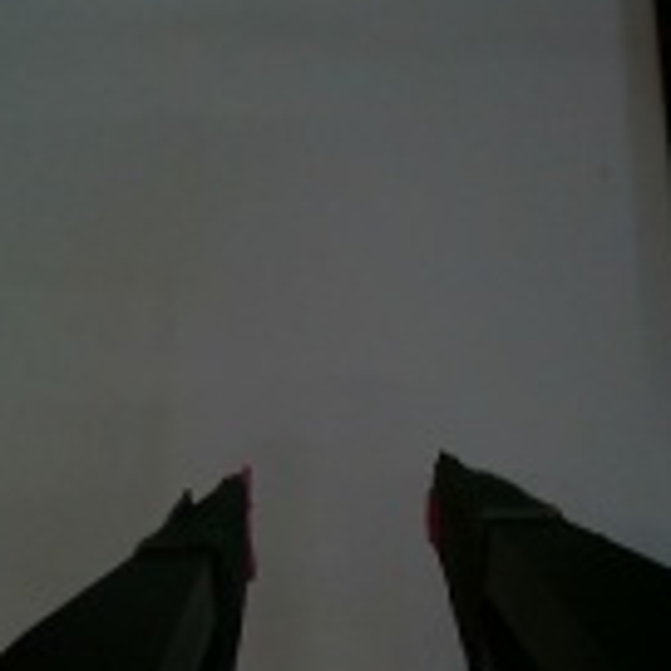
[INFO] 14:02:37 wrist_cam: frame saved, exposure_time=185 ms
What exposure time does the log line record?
185 ms

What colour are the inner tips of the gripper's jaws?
The inner tips of the jaws are a pinkish red.

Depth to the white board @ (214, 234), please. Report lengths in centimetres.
25.3cm

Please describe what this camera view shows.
The view is dim and blurry, with a plain pale surface filling most of it. Two dark gripper jaws reach in from the bottom corners with an open gap between them. Nothing is held in the gripper.

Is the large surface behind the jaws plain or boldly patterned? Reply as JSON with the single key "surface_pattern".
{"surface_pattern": "plain"}

